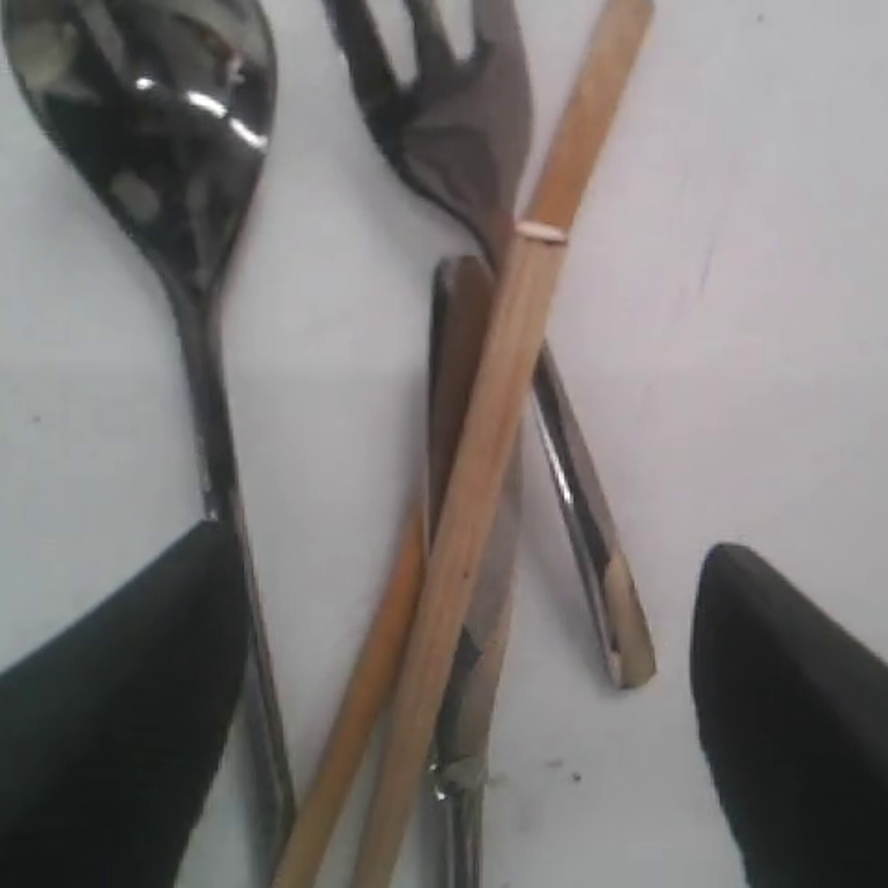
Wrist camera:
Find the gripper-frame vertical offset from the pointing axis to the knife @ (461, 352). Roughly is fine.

The gripper should go 3 centimetres up.

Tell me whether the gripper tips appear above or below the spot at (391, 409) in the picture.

The gripper tips appear below the spot at (391, 409) in the picture.

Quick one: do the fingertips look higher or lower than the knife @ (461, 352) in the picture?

In the picture, the fingertips appear lower than the knife @ (461, 352).

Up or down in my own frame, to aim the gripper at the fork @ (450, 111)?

It's up in the gripper's frame.

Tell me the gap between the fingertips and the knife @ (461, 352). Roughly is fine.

Approximately 4 centimetres.

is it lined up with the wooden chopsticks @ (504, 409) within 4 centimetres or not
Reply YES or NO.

YES

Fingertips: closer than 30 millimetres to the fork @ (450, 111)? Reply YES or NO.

NO

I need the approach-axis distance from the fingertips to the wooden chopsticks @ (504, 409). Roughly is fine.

That'd be 3 centimetres.

